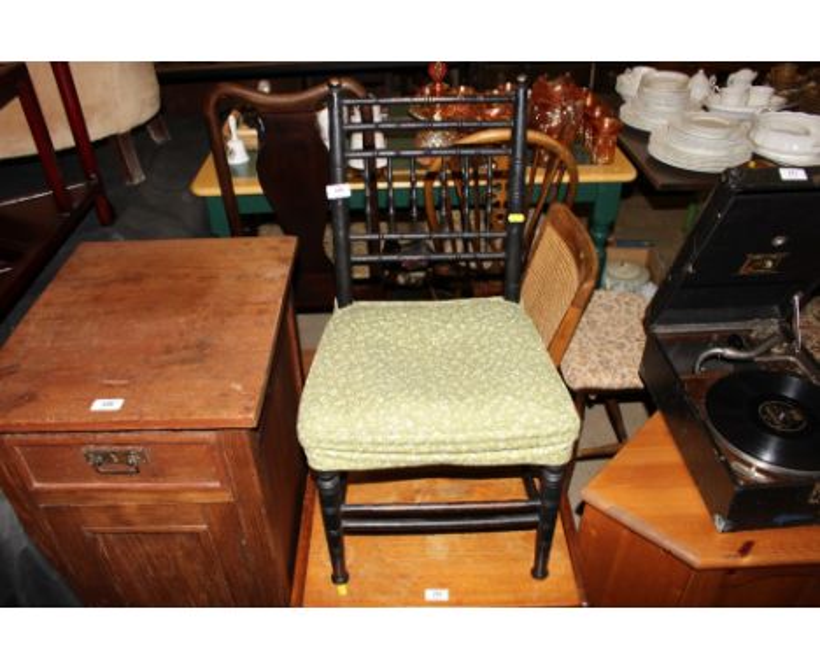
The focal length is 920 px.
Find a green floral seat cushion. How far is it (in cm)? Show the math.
Pixel: (435, 389)
Edges: (305, 386), (565, 389)
Size in the image = sqrt((565 - 305)**2 + (389 - 386)**2) = 260 px
Real size ~ 42.8 cm
Depth = focal length * real size / size in the image = 920 * 42.8 / 260 = 151.4 cm
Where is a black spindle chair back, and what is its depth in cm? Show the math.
Pixel: (410, 176)
Edges: (328, 191), (524, 183)
Size in the image = sqrt((524 - 328)**2 + (191 - 183)**2) = 196 px
Real size ~ 37.4 cm
Depth = focal length * real size / size in the image = 920 * 37.4 / 196 = 175.6 cm
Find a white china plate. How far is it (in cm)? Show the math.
Pixel: (692, 158)
Edges: (649, 147), (745, 161)
Size in the image = sqrt((745 - 649)**2 + (161 - 147)**2) = 97 px
Real size ~ 22.9 cm
Depth = focal length * real size / size in the image = 920 * 22.9 / 97 = 217.2 cm
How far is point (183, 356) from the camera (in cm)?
156.9
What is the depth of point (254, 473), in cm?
152.5
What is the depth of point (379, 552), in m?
1.808
